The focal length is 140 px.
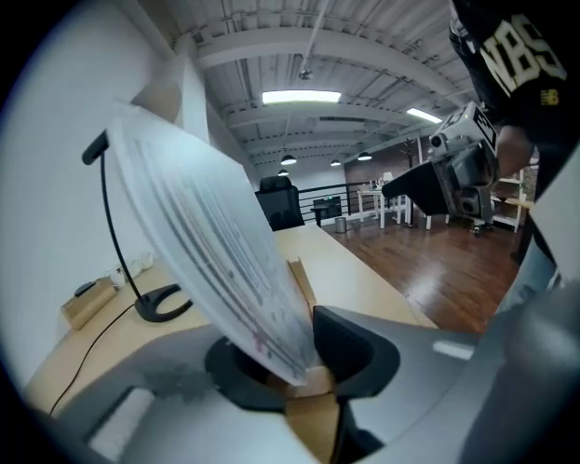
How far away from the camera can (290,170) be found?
423.8cm

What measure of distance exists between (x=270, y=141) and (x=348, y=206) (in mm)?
2828

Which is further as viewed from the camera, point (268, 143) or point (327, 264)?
point (268, 143)

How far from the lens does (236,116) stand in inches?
85.21

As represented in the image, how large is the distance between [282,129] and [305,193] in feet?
5.79

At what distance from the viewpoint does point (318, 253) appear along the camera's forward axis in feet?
1.29

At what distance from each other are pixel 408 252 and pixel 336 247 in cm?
211.6

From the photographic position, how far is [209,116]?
4.957ft

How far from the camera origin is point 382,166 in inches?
138.04

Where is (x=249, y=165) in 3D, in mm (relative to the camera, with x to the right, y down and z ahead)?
(-1247, -2024, 3977)

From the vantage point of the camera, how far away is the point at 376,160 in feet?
12.03

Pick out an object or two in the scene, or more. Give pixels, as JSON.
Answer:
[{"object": "card", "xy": [209, 244]}]

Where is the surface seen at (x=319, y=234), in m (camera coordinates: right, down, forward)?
(0.117, 0.009, 0.544)

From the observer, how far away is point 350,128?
124.43 inches

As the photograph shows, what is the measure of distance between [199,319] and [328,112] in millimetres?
3450

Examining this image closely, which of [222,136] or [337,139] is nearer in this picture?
[222,136]

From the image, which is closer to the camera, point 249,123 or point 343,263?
point 343,263

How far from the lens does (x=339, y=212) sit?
3443 mm
